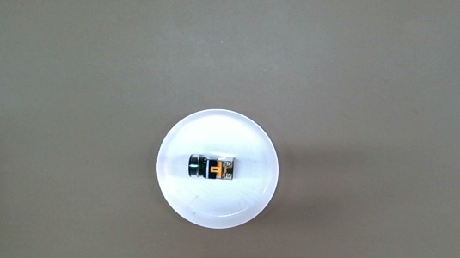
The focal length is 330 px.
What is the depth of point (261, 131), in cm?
49.9
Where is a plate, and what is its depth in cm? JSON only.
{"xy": [222, 210], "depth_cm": 53.8}
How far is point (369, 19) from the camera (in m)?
0.475
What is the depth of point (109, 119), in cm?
50.8
